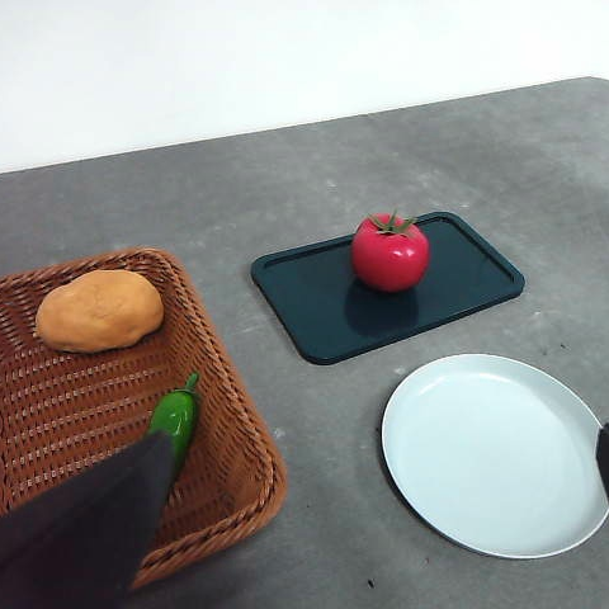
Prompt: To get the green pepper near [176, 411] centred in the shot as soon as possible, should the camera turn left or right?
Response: Left

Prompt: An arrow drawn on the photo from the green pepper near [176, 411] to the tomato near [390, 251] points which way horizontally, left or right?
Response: Right

